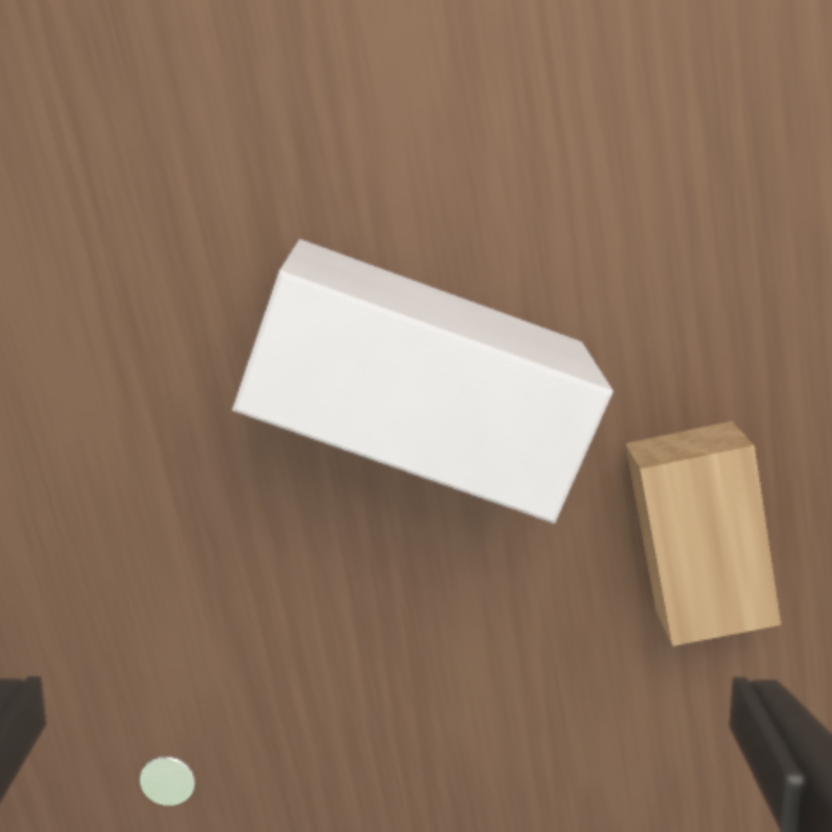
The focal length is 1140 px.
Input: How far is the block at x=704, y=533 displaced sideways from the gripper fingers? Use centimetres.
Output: 9.8cm to the right
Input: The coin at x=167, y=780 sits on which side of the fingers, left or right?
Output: Left
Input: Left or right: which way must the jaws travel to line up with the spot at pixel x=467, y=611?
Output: Right
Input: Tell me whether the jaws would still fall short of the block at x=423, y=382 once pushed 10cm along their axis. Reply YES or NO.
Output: YES
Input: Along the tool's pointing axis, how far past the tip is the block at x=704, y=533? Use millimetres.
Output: 209mm
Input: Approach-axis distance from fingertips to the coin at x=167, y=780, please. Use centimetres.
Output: 23.4cm
